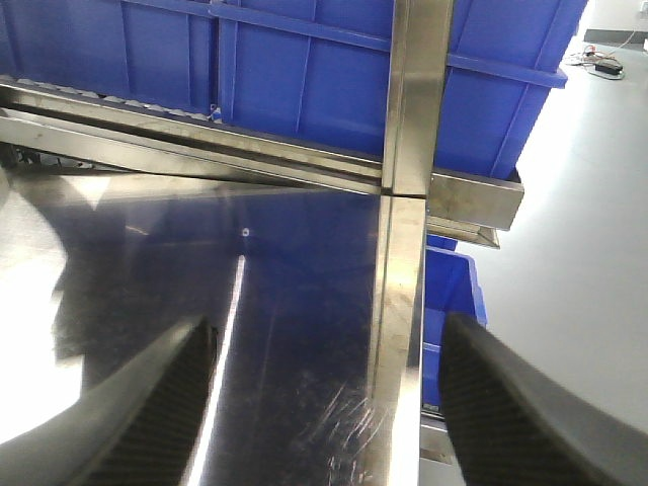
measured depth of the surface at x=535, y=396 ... 80 millimetres
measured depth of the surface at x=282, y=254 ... 547 millimetres
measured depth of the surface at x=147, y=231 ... 581 millimetres
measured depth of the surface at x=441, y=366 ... 122 millimetres
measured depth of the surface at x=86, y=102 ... 720 millimetres
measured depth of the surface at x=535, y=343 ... 1543 millimetres
